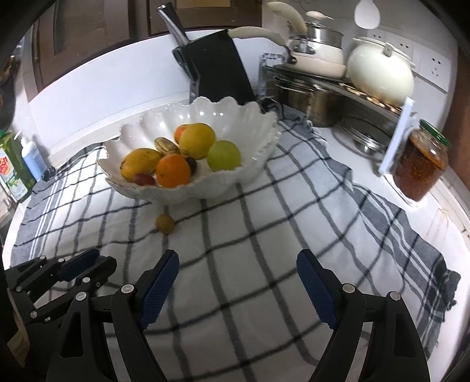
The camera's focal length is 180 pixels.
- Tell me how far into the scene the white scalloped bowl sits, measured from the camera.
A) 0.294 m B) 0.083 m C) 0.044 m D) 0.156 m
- A) 0.294 m
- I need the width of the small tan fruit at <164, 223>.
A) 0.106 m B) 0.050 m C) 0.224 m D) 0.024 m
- D) 0.024 m
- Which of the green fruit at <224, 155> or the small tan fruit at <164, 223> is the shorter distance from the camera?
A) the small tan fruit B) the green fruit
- A) the small tan fruit
